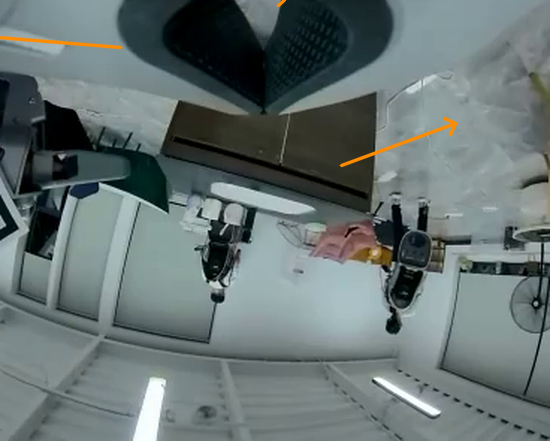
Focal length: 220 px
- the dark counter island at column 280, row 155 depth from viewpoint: 2.5 feet
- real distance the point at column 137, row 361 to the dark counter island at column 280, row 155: 12.1 feet
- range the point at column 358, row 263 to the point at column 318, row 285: 3.0 feet
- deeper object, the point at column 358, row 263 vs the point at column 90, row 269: The point at column 358, row 263
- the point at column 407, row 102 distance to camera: 3.7 feet
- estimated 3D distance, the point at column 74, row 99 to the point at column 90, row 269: 8.6 feet
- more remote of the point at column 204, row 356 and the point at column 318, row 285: The point at column 318, row 285
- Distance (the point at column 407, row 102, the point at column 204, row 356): 13.5 feet
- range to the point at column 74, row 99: 5.0 feet
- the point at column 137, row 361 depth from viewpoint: 9.0 feet
